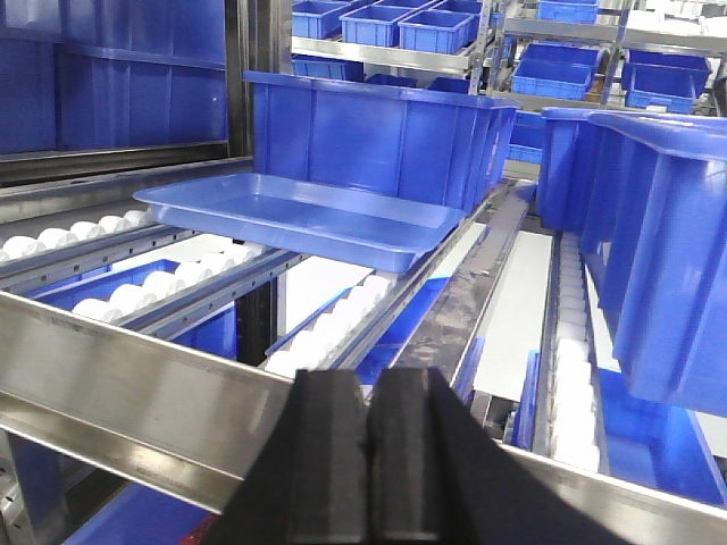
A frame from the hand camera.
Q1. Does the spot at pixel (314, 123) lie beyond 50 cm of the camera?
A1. yes

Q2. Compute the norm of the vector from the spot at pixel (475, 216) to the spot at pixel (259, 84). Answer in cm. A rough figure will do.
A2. approximately 36 cm

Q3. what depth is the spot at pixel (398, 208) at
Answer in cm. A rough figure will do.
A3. approximately 74 cm

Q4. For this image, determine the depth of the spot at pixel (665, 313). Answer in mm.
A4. approximately 339 mm

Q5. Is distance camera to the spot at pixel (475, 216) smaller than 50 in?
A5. yes

